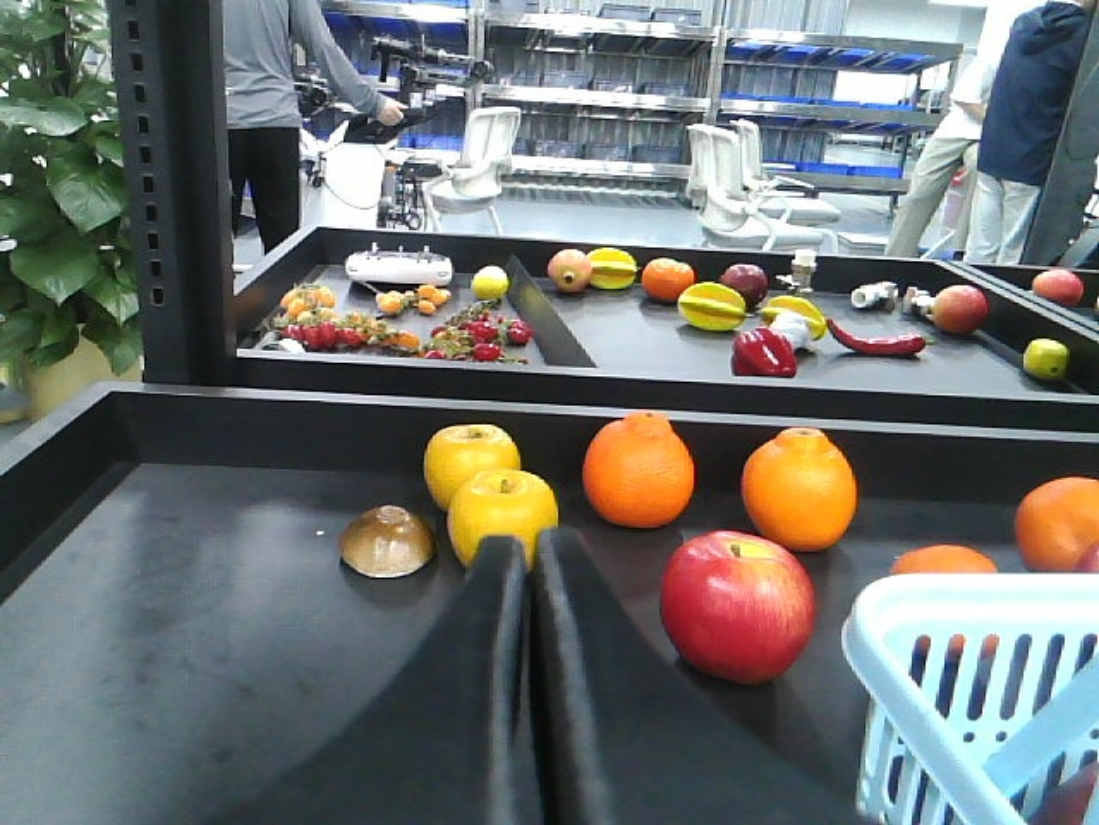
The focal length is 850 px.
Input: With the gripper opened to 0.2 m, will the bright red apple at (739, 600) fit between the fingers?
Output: yes
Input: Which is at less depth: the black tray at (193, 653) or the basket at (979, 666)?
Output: the basket
